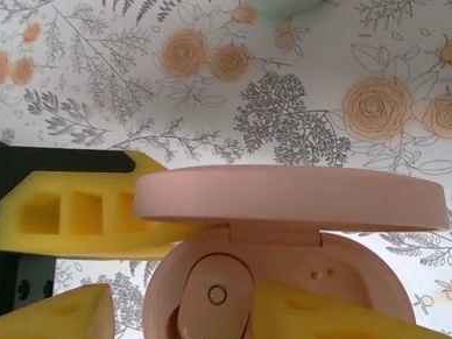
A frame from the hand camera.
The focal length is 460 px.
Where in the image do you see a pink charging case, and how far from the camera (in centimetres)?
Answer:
<348, 276>, 10 cm
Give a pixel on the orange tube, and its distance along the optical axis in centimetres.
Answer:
I can't find the orange tube in this picture.
